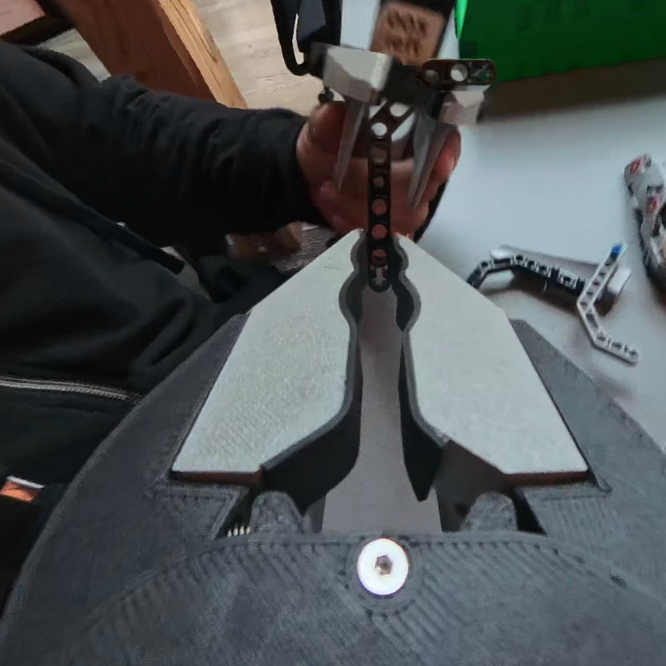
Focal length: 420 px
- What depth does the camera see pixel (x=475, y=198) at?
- 31.7 centimeters.
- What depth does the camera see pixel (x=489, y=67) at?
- 11.4 centimeters.
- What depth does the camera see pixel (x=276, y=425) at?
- 7.5 centimeters.
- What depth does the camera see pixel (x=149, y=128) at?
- 34.6 centimeters.
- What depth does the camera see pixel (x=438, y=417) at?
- 7.3 centimeters.
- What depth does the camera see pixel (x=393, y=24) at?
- 22.7 centimeters.
